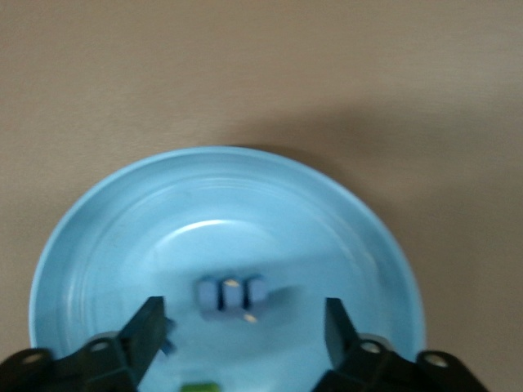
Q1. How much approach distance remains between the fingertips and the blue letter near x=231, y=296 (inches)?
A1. 0.3 in.

